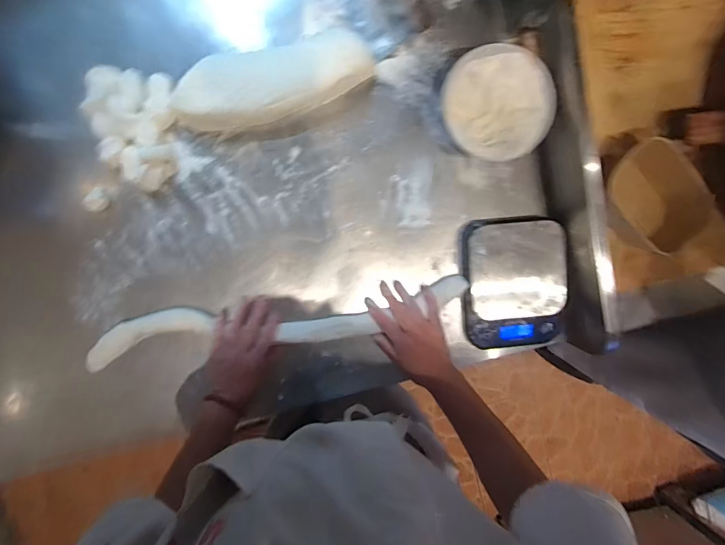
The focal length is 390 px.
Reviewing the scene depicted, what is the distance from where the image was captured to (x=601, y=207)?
527 millimetres

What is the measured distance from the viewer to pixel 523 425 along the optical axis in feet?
4.60

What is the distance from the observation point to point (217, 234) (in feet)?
1.92

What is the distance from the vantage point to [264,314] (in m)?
0.59

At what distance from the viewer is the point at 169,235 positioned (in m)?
0.58

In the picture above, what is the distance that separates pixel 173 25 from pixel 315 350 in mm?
505

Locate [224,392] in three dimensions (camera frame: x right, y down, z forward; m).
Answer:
(-0.197, 0.171, 0.560)

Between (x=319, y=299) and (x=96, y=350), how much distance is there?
32.2 centimetres

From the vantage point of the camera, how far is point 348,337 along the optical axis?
598mm

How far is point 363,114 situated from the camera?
572 mm

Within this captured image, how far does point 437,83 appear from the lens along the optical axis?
1.866 ft

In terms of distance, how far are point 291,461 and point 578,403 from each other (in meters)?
1.36

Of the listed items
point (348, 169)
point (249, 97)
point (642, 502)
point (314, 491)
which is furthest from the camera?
point (642, 502)

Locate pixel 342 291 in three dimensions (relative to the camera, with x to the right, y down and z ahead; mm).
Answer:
(-31, 30, 609)

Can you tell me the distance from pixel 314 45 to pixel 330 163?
6.47 inches

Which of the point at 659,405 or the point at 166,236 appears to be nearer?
the point at 166,236

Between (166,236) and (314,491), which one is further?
(166,236)

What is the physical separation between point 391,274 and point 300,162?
0.22 metres

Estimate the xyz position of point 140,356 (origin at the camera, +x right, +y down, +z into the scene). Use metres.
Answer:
(-0.324, 0.123, 0.573)

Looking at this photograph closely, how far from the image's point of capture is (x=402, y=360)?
59.3 centimetres

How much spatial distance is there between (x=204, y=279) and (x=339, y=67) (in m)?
0.36

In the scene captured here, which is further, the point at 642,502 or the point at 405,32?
the point at 642,502

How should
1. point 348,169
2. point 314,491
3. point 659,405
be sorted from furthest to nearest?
point 659,405, point 348,169, point 314,491
